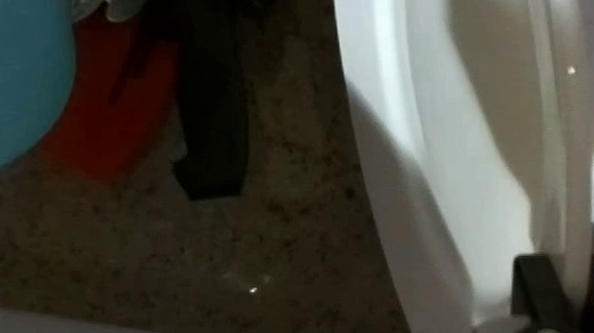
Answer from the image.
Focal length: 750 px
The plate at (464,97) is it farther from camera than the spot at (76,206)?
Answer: no
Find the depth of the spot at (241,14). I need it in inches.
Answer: 18.4 inches
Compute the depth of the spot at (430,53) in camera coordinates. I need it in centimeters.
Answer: 21.1 centimeters
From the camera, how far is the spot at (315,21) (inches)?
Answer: 18.4 inches
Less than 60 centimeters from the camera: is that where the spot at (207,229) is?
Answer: yes
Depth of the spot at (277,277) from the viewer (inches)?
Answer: 17.9 inches
